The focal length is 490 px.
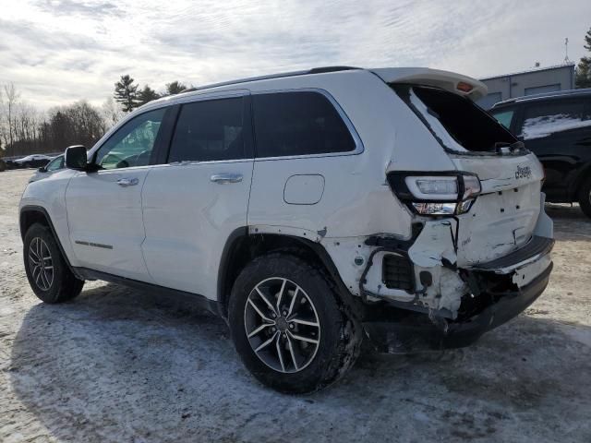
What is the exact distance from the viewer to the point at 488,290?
2.60 metres

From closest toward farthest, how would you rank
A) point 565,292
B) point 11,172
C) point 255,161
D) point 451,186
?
point 451,186, point 255,161, point 565,292, point 11,172

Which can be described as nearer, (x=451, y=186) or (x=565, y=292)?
(x=451, y=186)

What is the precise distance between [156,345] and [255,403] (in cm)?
124

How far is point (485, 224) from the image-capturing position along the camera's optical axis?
267cm

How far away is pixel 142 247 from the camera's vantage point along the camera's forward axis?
12.4 feet

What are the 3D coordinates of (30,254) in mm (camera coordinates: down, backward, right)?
(346, -5160, -2805)

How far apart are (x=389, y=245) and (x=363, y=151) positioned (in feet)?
1.78

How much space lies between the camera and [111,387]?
320 cm

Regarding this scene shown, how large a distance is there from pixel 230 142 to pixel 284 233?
2.82ft

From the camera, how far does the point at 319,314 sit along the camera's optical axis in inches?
109

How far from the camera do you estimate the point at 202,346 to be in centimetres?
380

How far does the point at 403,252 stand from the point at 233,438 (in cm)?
134

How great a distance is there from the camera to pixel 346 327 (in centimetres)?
275

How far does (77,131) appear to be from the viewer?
238 feet

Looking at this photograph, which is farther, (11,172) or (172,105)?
(11,172)

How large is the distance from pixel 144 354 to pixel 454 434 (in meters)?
2.28

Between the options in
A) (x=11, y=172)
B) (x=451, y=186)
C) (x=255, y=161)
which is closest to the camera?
(x=451, y=186)

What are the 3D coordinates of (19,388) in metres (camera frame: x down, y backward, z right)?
(1.11, -3.26, -1.84)

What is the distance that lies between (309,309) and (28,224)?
3842mm

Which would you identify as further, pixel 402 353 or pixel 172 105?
pixel 172 105

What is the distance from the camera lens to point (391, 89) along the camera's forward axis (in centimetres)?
275

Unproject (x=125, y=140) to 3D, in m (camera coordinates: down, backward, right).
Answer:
(-0.70, -4.23, -1.48)
